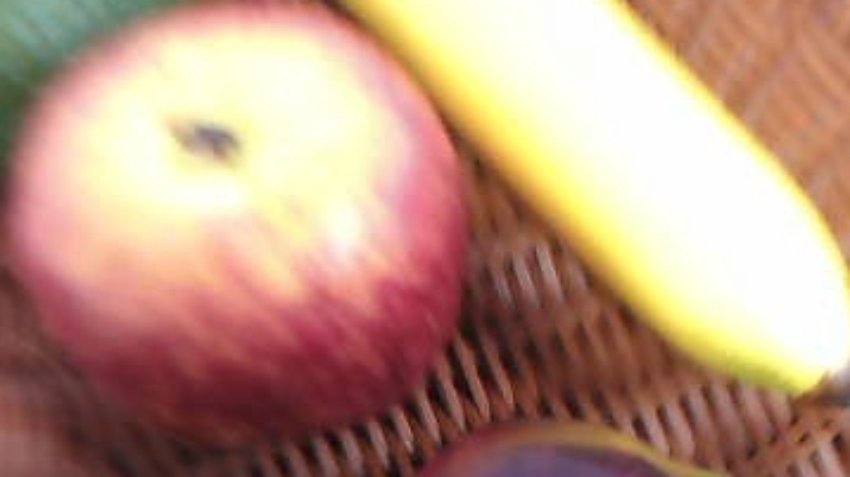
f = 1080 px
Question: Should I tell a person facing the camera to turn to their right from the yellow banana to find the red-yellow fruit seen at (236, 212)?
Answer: Yes.

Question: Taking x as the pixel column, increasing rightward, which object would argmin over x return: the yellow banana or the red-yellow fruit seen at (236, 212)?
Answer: The red-yellow fruit.

